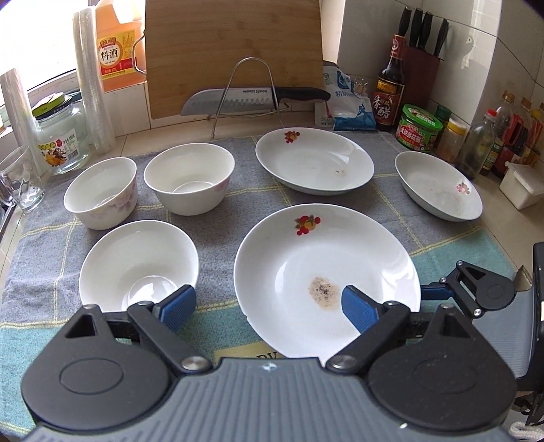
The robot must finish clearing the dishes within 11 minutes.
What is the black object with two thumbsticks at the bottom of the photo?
It is a video game controller.
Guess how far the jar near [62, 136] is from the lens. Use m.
0.318 metres.
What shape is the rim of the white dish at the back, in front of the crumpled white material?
Its rim is round, appearing as an oval from this angle.
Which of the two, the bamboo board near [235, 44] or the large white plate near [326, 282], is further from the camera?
The bamboo board.
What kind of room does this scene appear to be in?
A kitchen
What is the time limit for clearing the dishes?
11 minutes
